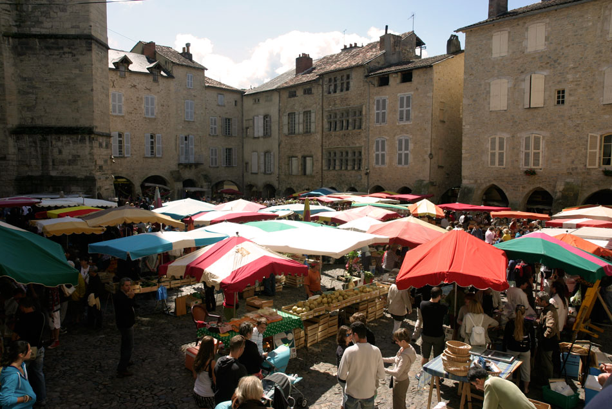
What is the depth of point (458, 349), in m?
5.336
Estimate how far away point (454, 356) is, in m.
5.348
